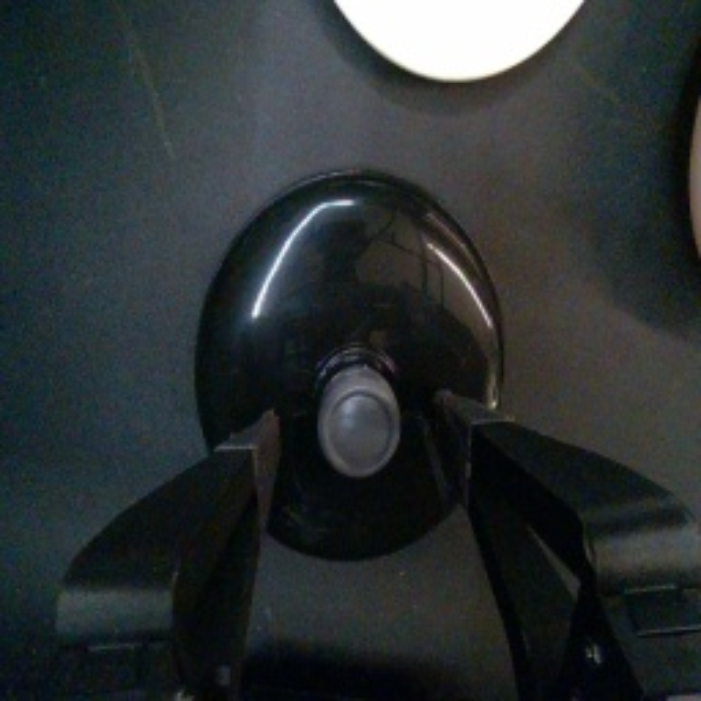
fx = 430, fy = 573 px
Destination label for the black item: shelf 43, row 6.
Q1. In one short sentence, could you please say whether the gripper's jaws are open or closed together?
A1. The gripper's jaws are open.

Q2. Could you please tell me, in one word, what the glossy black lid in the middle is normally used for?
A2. Covering

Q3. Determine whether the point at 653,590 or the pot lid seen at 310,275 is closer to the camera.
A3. point at 653,590

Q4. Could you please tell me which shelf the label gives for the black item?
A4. Shelf 43

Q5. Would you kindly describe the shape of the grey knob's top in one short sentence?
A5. The top of the grey knob is round.

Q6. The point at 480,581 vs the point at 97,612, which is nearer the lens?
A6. point at 97,612

